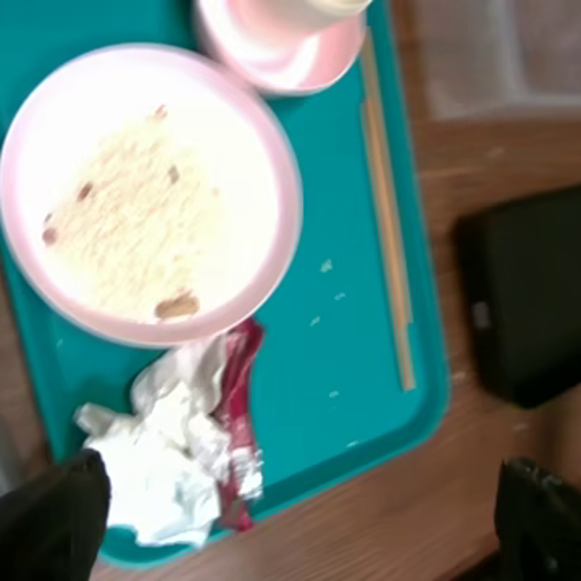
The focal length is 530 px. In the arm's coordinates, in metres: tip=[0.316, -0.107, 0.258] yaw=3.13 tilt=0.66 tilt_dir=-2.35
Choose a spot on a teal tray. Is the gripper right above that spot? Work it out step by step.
Teal tray: at (341, 418)
Spot straight below the gripper: (102, 345)
Error right in the picture: about 0.179 m
Error up in the picture: about -0.065 m
Picture right, in the arm's axes = (cos(yaw), sin(yaw)) = (cos(3.13), sin(3.13)) = (-1.000, 0.012)
Picture up, in the arm's axes = (-sin(yaw), cos(yaw)) = (-0.012, -1.000)
Move = error right * picture right + error up * picture up = 0.179 * (-1.000, 0.012) + (-0.065) * (-0.012, -1.000) = (-0.178, 0.067) m
Target = tip + move = (0.316, -0.107) + (-0.178, 0.067) = (0.138, -0.040) m
Distance to move = sqrt((-0.178)^2 + 0.067^2) = 0.190 m
Lined up (within 0.02 m)? 0.190 >= 0.02, so no
